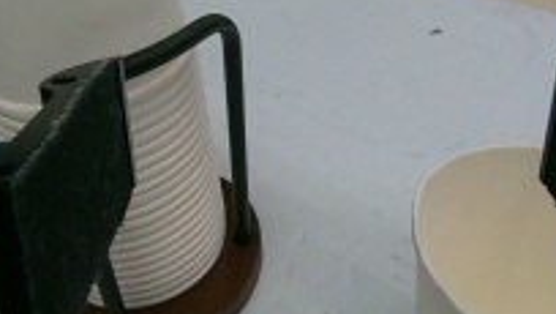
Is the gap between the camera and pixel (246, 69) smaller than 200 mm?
no
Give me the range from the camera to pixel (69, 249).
Depth: 8.0 cm.
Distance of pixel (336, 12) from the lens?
Its depth is about 44.5 cm.
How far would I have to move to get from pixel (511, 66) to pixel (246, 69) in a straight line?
Looks like 17.2 cm.
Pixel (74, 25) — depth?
Estimated at 16.5 cm.
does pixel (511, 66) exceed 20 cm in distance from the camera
yes
